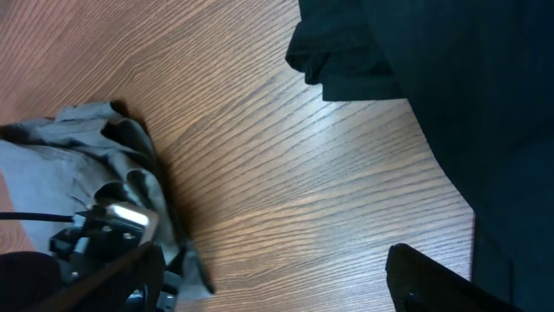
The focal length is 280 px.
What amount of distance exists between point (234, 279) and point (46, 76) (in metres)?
0.37

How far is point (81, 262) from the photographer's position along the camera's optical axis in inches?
9.89

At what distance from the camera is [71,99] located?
0.37 metres

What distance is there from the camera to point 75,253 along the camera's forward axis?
25.3cm

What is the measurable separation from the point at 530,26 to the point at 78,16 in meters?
0.43

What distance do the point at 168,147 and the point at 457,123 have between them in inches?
11.63

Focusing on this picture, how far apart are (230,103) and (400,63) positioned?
0.17 meters

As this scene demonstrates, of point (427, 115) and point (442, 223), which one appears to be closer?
point (427, 115)

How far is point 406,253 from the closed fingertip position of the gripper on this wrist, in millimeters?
41

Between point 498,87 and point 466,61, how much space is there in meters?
0.03

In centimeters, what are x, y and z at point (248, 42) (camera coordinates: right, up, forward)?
(-2.5, 10.8, 27.0)

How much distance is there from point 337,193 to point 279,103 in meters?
0.11

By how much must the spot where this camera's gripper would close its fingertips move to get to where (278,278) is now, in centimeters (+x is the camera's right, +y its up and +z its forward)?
(0.5, -11.3, 24.0)

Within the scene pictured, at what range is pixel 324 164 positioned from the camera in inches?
10.90

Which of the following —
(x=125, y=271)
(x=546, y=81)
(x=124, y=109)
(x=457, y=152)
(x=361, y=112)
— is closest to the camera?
(x=125, y=271)

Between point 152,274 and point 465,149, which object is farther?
point 465,149

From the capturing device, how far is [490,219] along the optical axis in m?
0.23

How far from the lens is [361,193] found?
27.2 cm

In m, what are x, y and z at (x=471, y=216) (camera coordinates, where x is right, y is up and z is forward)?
(0.173, -0.054, 0.244)

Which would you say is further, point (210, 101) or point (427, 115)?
point (210, 101)

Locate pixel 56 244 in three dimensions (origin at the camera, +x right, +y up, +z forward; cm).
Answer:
(-20.4, -8.4, 26.1)

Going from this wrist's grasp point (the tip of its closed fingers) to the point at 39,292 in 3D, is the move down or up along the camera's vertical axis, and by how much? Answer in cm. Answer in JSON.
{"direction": "down", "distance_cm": 4.9}

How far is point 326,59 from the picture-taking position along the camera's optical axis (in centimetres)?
22.9

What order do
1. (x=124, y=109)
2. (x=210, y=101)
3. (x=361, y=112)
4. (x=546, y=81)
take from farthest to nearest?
(x=124, y=109)
(x=210, y=101)
(x=361, y=112)
(x=546, y=81)

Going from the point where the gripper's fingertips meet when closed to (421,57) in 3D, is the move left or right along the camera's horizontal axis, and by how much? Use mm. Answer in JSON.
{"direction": "right", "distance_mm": 105}

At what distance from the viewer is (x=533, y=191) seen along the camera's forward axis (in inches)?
8.29

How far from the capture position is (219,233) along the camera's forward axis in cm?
34.7
